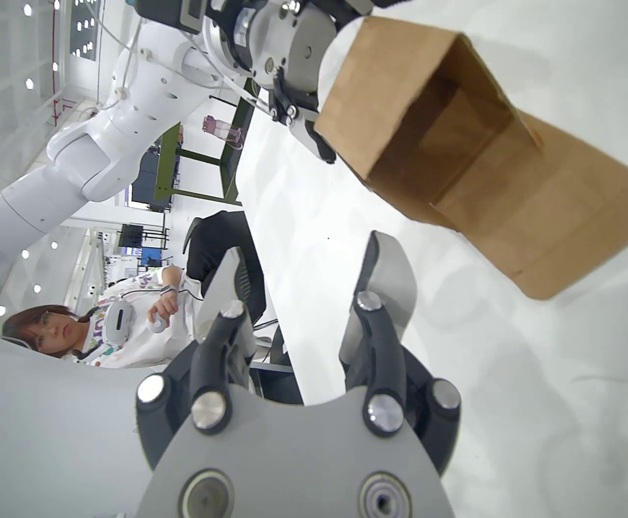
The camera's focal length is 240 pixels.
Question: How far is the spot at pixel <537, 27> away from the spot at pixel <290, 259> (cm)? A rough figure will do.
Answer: 35 cm

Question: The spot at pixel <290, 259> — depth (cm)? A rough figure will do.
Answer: 38 cm

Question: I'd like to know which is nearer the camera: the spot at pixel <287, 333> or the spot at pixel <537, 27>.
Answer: the spot at pixel <537, 27>

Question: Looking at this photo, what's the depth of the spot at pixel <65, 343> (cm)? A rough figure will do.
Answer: 71 cm

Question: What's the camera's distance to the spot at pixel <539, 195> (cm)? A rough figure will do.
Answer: 13 cm

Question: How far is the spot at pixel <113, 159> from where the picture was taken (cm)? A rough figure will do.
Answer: 33 cm

